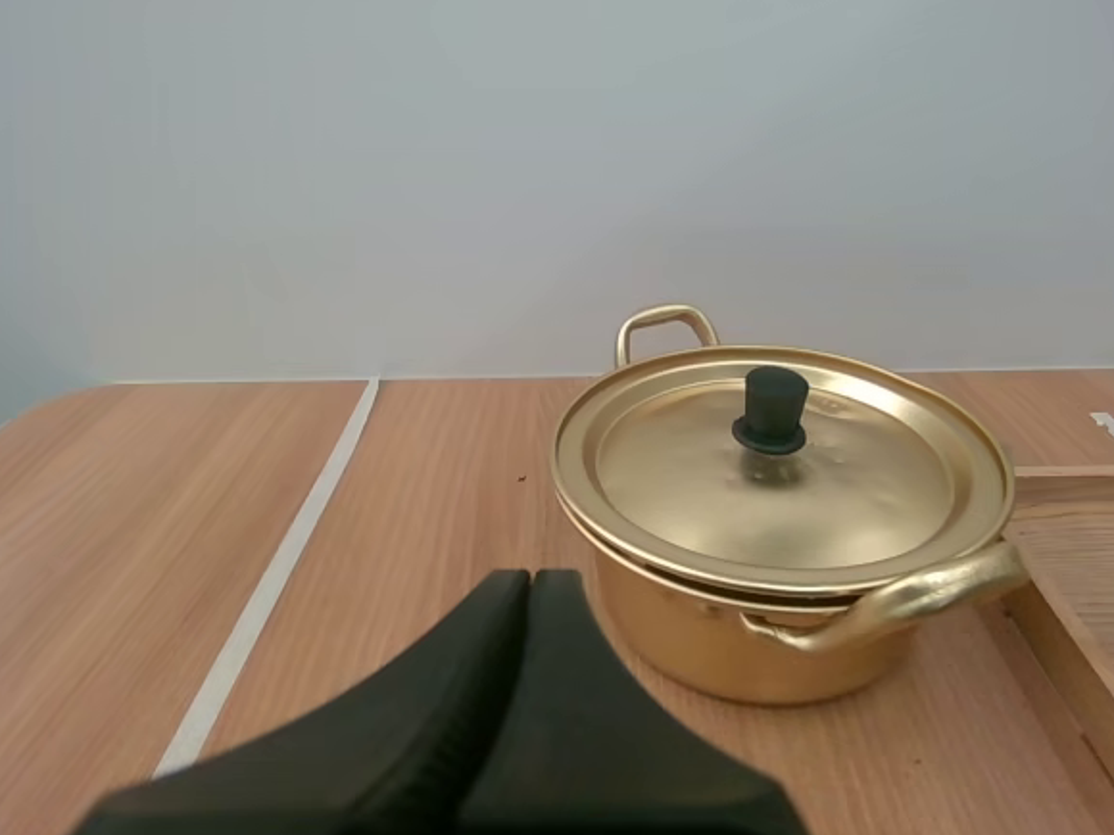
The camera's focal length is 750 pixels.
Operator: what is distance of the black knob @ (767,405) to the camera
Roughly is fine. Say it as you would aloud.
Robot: eleven inches
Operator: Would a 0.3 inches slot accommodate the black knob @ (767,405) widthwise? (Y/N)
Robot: N
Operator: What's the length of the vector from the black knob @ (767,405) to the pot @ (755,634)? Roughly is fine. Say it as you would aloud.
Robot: three inches
